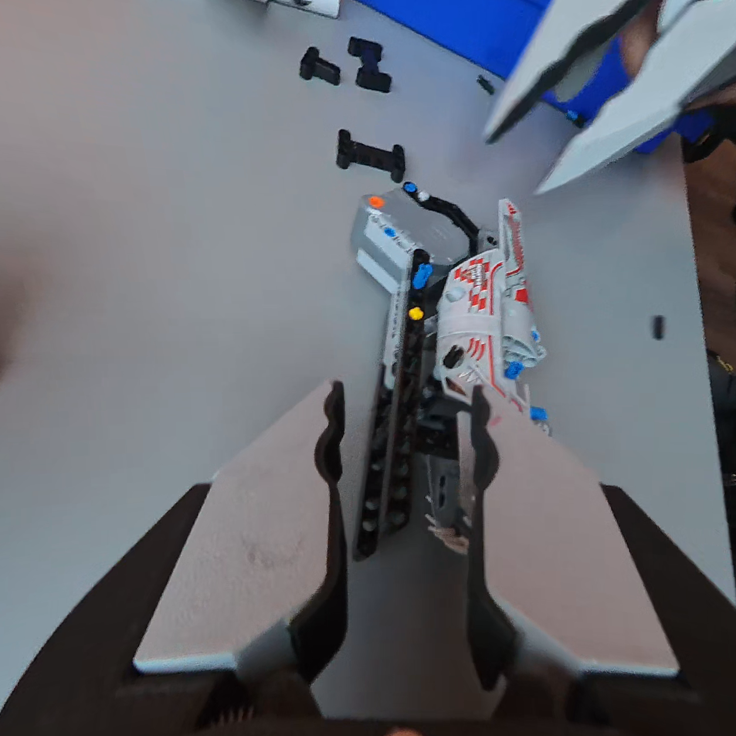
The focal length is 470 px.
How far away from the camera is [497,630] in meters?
0.064

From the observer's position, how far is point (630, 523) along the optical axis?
0.253 ft

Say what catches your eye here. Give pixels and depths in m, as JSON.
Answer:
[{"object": "grey table", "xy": [152, 234], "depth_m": 0.234}, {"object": "small black pin", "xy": [657, 326], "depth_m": 0.293}]

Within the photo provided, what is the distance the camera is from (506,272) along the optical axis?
0.205 m

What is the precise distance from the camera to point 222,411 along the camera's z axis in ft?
0.642

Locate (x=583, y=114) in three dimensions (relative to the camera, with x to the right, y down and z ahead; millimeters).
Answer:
(174, -194, 390)

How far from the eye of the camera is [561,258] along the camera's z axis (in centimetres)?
30.2

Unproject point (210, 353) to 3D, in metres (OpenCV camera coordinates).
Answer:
(-0.064, -0.003, 0.208)

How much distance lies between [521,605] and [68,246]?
0.752 feet

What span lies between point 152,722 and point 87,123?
0.278 metres

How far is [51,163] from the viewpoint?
24.0 centimetres

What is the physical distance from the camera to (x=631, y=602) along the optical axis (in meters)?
0.063

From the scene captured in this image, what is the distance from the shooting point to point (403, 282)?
0.217 metres
